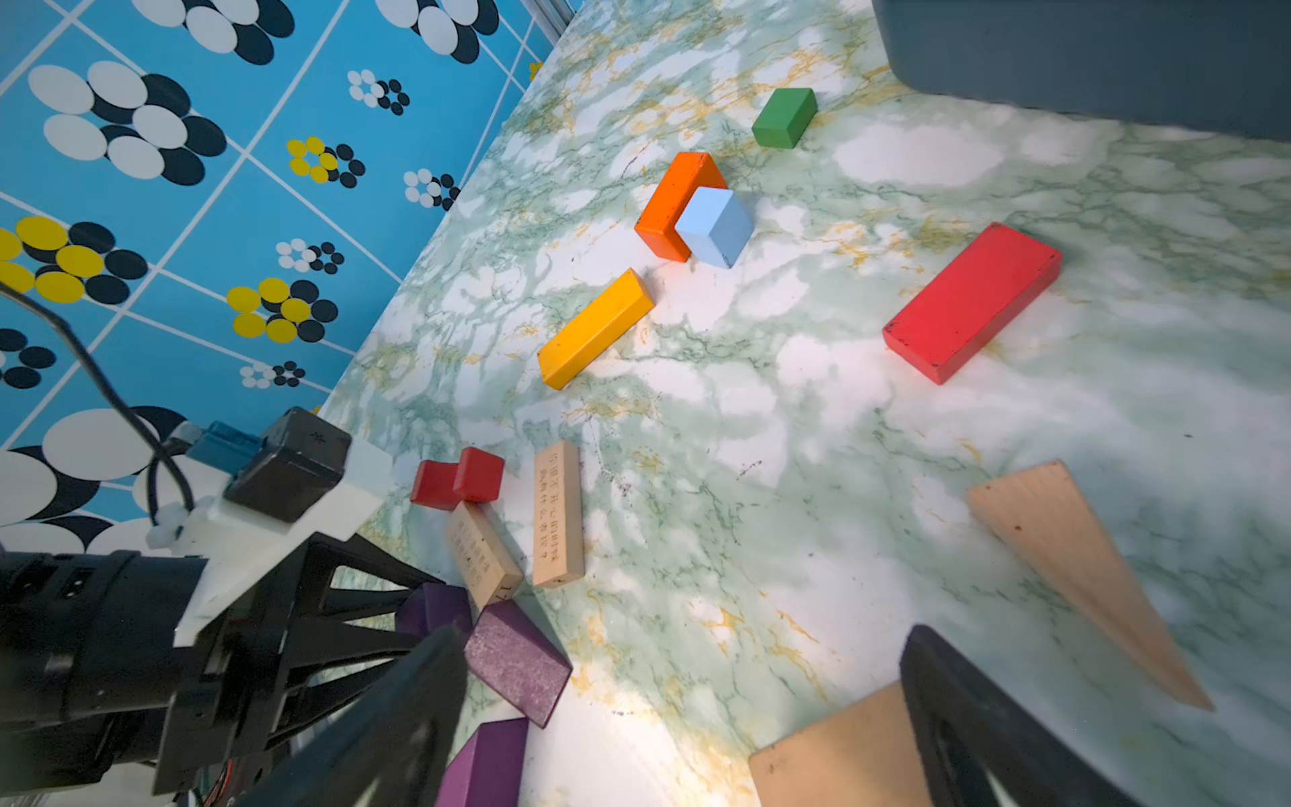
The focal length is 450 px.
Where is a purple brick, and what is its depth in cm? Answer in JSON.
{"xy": [513, 657], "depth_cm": 22.8}
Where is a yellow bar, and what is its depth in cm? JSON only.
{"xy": [625, 304], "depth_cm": 28.9}
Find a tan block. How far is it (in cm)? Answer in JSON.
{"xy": [558, 494], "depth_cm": 25.6}
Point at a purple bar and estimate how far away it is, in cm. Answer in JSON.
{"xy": [437, 606], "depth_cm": 26.7}
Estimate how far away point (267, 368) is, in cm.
56.2
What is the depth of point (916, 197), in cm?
22.7
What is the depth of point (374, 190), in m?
0.585
